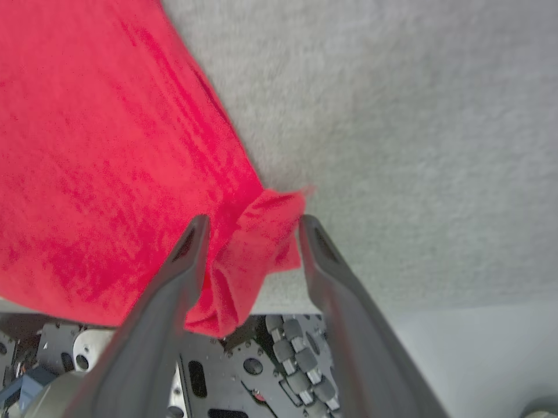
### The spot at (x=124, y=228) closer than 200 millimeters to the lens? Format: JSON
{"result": true}

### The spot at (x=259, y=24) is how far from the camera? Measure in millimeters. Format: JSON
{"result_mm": 101}

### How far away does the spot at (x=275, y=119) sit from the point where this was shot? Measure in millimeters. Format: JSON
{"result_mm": 113}

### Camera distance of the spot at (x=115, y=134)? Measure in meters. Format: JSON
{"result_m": 0.12}

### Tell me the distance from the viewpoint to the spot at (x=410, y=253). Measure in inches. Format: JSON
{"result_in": 5}

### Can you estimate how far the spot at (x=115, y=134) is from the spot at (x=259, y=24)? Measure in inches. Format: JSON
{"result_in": 3}

